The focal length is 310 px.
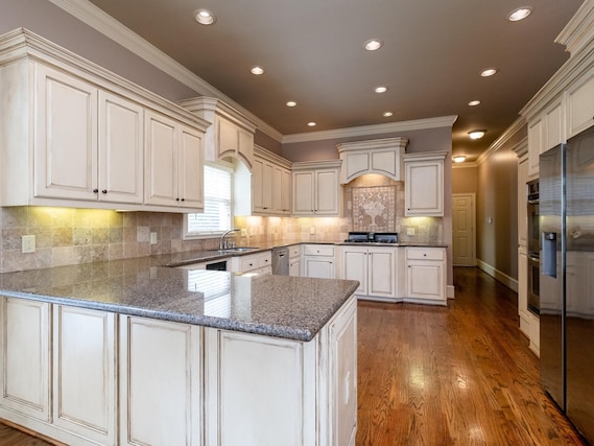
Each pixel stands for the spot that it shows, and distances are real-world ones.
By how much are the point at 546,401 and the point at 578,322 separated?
75cm

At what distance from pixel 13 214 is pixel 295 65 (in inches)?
114

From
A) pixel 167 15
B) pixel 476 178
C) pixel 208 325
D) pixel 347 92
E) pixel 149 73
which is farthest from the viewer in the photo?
pixel 476 178

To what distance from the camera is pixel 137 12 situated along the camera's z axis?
97.8 inches

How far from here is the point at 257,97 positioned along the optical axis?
429cm

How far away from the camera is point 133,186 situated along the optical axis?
2405mm

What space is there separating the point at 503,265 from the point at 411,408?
5824 millimetres

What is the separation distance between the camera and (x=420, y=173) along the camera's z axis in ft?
16.6

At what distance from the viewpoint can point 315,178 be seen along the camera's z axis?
221 inches

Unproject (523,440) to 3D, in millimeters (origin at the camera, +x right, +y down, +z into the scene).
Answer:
(1301, 1250, 1849)

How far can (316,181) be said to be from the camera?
5.62 m

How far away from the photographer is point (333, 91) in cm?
413

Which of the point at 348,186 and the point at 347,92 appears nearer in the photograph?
the point at 347,92

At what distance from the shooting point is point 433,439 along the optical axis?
6.04 ft

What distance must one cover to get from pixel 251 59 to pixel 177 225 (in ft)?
6.32

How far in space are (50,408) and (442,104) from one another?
17.5 ft

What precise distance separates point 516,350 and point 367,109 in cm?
356

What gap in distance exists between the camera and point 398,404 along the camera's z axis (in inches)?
85.7

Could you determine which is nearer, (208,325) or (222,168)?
(208,325)

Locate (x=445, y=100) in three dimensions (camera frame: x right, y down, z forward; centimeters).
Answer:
(208, -172, 448)

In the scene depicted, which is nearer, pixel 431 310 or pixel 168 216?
pixel 168 216

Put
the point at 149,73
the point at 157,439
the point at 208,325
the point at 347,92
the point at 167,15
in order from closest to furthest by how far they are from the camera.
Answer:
the point at 208,325 → the point at 157,439 → the point at 167,15 → the point at 149,73 → the point at 347,92

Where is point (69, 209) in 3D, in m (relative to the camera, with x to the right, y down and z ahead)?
(-1.70, -0.10, 2.26)
